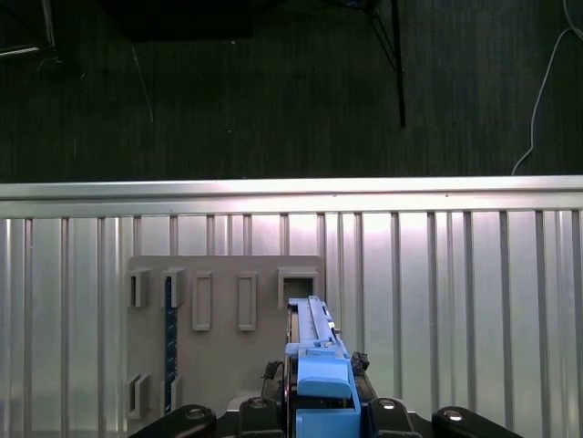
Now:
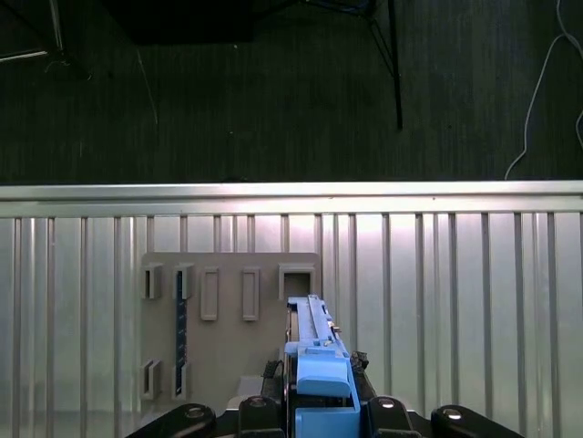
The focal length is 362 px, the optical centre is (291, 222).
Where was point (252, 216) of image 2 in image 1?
[249, 216]
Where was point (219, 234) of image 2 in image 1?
[213, 235]
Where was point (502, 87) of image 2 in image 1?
[507, 82]
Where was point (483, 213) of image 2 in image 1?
[501, 211]
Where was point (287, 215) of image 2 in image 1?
[287, 215]
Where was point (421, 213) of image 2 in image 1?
[433, 212]
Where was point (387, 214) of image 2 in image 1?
[396, 213]
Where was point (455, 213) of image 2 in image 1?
[470, 212]
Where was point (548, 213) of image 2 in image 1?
[573, 210]
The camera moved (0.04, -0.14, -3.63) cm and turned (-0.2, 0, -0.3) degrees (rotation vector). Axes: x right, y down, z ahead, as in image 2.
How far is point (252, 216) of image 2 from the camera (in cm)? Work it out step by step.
Match in image 1: (249, 216)
Lens distortion: small
Corrected for the turn = (249, 216) rotated by (0.2, 0, 0.3) degrees = (249, 215)
Shift in x = 249 - 252 = -3 px, too small to triangulate
Estimated depth ≈ 42.0 cm
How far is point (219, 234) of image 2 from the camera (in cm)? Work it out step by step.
Match in image 1: (213, 235)
Lens distortion: small
Corrected for the turn = (213, 235) rotated by (0.2, 0, 0.3) degrees = (213, 233)
Shift in x = 213 - 219 = -6 px, too small to triangulate
Estimated depth ≈ 41.9 cm
